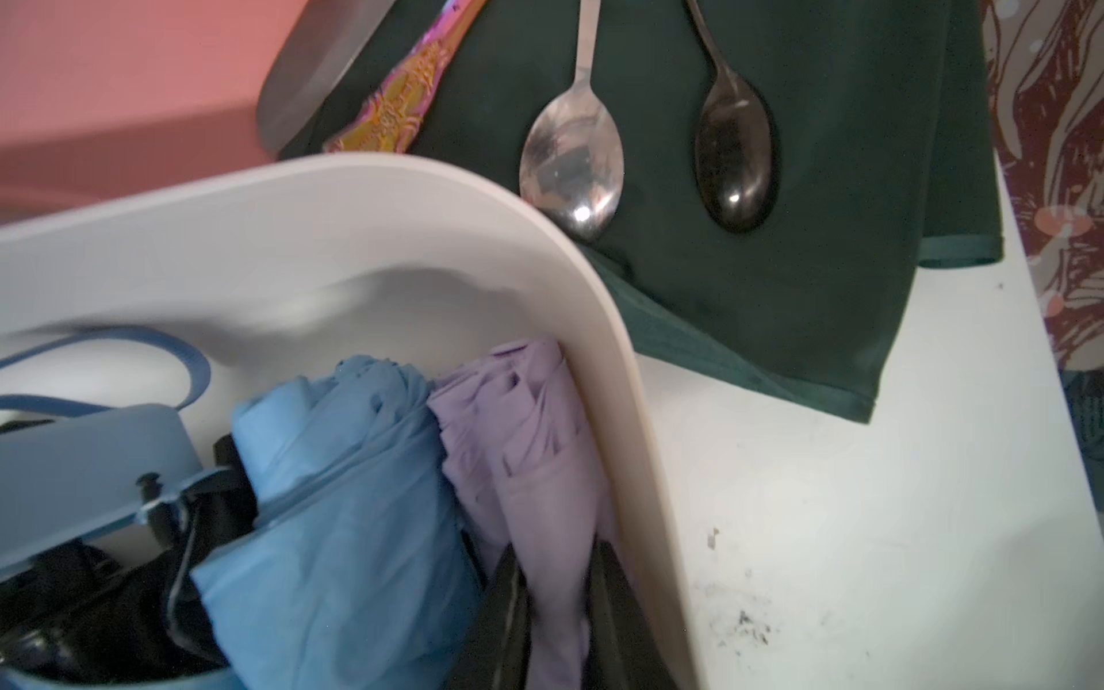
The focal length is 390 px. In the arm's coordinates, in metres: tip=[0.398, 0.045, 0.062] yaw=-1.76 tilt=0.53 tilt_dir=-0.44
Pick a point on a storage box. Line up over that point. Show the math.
Storage box: pixel (597, 334)
Where the gripper would land: (556, 561)
Gap right in the image ≈ 0.006 m
Gap up in the image ≈ 0.051 m
Image right, in the arm's axes = (cos(yaw), sin(yaw)) = (cos(-1.76), sin(-1.76)) = (-0.188, -0.982)
Image up, in the arm's axes = (-sin(yaw), cos(yaw)) = (0.982, -0.188)
Move = gap right × image right + gap up × image up = 0.006 × (-0.188, -0.982) + 0.051 × (0.982, -0.188) = (0.049, -0.015) m
New position = tip + move = (0.398, 0.045) + (0.049, -0.015) = (0.447, 0.030) m
Length of the move = √(0.049² + (-0.015)²) = 0.051 m
Lined up before the move (within 0.02 m)? 0.051 ≥ 0.02, so no
